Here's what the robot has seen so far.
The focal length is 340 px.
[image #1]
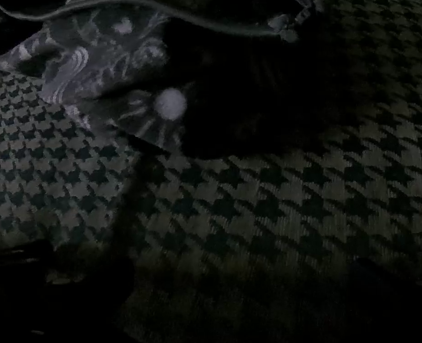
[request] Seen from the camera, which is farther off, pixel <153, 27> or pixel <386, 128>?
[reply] pixel <386, 128>
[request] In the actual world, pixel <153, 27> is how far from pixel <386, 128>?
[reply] 6.0 inches
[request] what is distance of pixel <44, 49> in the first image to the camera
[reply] 7.8 inches
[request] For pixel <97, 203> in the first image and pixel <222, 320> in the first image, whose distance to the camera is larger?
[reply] pixel <97, 203> in the first image
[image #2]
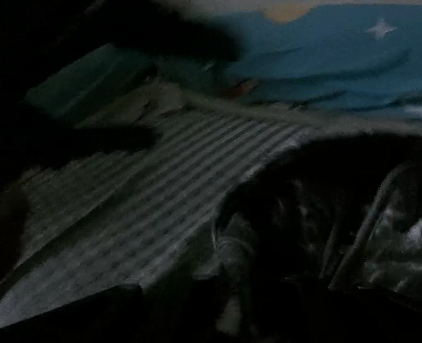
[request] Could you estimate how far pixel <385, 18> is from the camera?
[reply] 15.9 inches
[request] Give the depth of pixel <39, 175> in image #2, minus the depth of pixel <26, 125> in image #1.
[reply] 10.0 inches
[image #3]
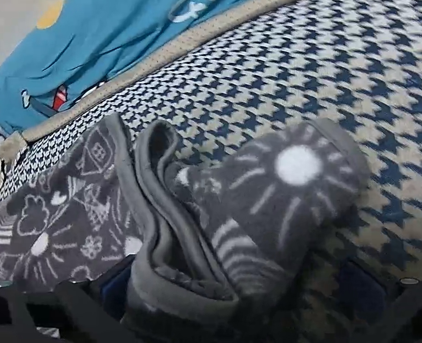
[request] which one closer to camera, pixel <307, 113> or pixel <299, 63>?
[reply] pixel <307, 113>
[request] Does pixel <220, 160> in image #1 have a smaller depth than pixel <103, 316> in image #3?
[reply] no
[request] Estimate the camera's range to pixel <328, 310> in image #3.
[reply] 5.6 inches
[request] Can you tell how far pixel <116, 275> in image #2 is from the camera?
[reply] 12.2 inches
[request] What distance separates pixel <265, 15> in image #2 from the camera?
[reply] 22.4 inches
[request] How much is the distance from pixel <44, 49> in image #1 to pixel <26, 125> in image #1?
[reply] 4.8 inches
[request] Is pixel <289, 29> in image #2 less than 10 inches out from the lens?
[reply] no
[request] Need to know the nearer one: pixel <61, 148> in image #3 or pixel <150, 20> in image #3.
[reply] pixel <150, 20> in image #3
